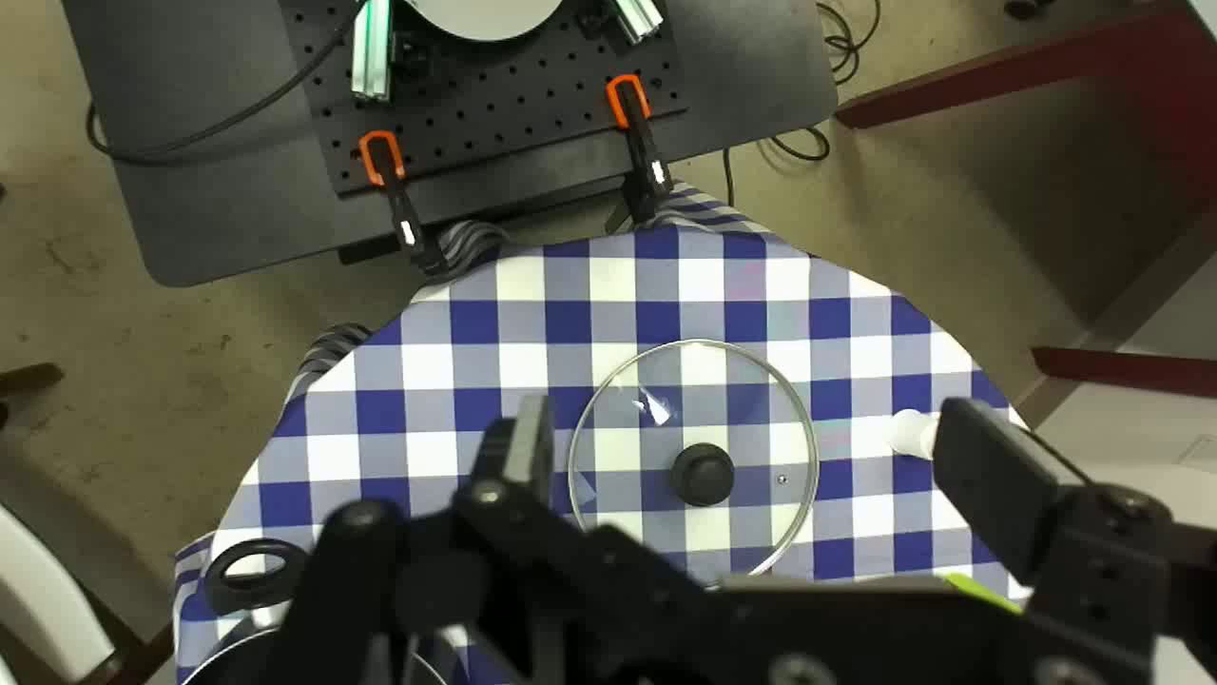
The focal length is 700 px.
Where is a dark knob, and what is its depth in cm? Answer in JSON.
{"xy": [704, 469], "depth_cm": 62.9}
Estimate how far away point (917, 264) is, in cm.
145.0
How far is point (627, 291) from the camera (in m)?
0.66
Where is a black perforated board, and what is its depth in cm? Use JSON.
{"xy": [509, 96], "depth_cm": 57.7}
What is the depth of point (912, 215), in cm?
144.2
